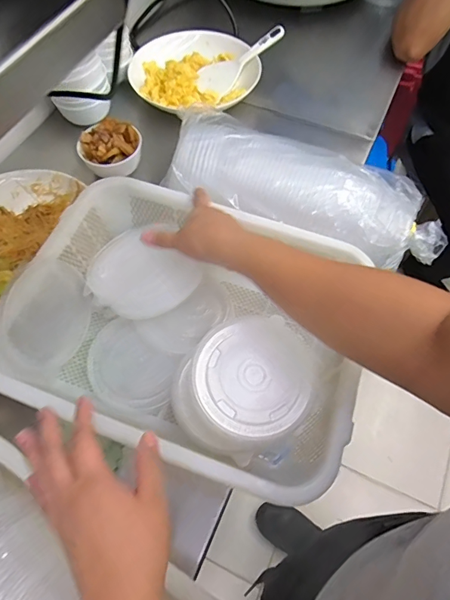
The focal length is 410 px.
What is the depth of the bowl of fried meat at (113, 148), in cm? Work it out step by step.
Edges: (76, 148), (141, 148)
Actual size ≈ 11.2 cm
Size in the image = 141 − 76 = 65 px
Depth = focal length × actual size ÷ size in the image = 410 × 11.2 ÷ 65 = 70.6 cm
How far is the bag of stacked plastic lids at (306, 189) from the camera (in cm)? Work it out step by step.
Edges: (176, 146), (446, 240)
Actual size ≈ 39.9 cm
Size in the image = √((446 − 176)² + (240 − 146)²) = 286 px
Depth = focal length × actual size ÷ size in the image = 410 × 39.9 ÷ 286 = 57.2 cm
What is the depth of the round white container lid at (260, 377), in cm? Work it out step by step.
Edges: (192, 377), (315, 377)
Actual size ≈ 13.6 cm
Size in the image = 315 − 192 = 123 px
Depth = focal length × actual size ÷ size in the image = 410 × 13.6 ÷ 123 = 45.3 cm
